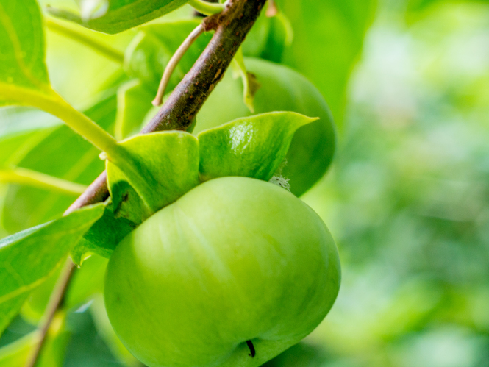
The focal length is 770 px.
The width of the green persimmon fruit located at (x=223, y=279) is 4.3 centimeters.
A ruler laid along the green sepal located at (x=248, y=145) would read about 2.4 centimeters.
Measured from the camera, the thin stem located at (x=40, y=346) is 21.6 centimeters away.
The green sepal located at (x=248, y=145) has a depth from the camera of 15.1 centimeters.
From the green persimmon fruit located at (x=223, y=279) to the thin stem located at (x=40, y=346) it is 9.5 centimeters.
